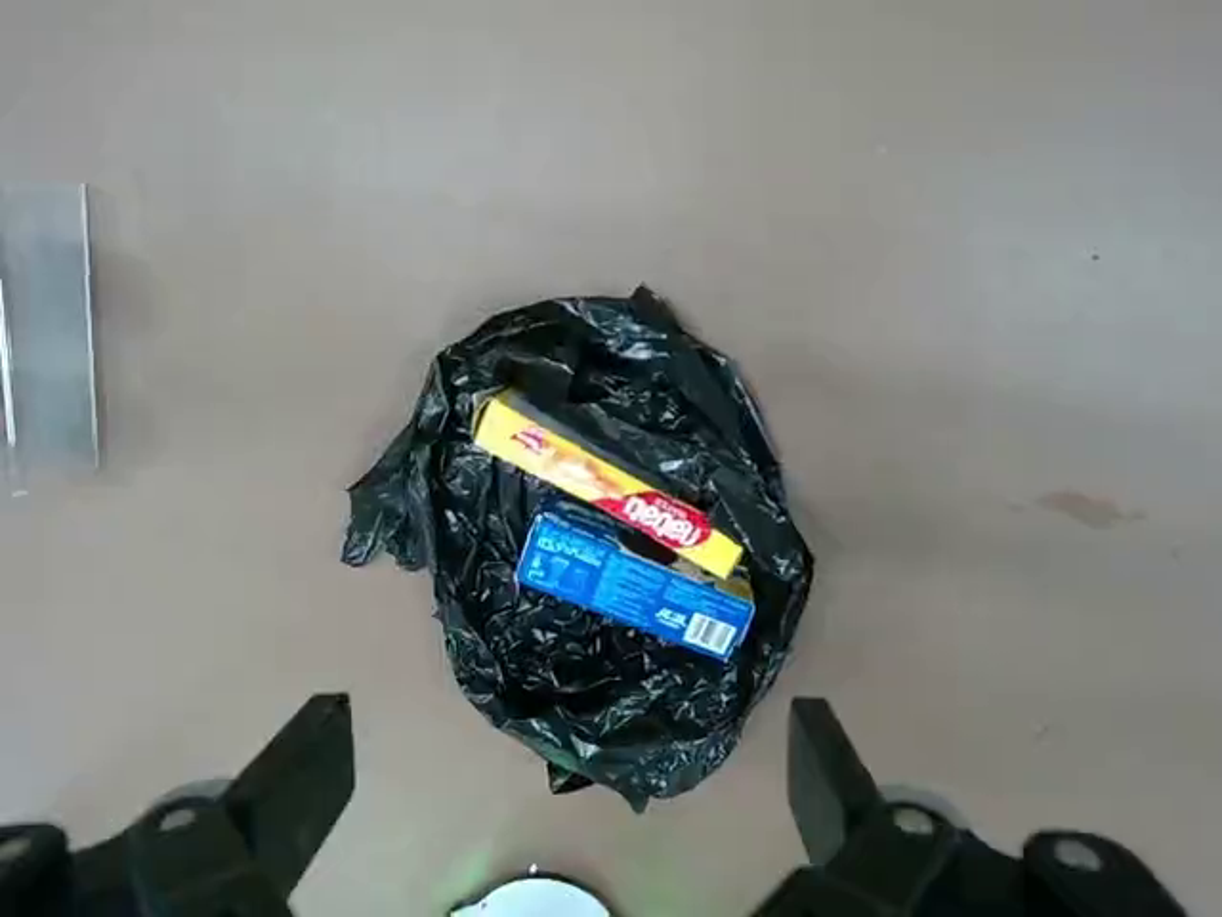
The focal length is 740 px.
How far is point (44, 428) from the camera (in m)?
0.609
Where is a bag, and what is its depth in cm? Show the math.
Location: (625, 711)
Opposite edges: (442, 354), (753, 703)
Apparent size = √((753 - 442)² + (703 - 354)²) = 467 px
Actual size ≈ 36.3 cm
Depth = focal length · actual size / apparent size = 740 · 36.3 / 467 = 57.5 cm
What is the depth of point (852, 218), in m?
0.532
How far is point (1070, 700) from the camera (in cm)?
62.9
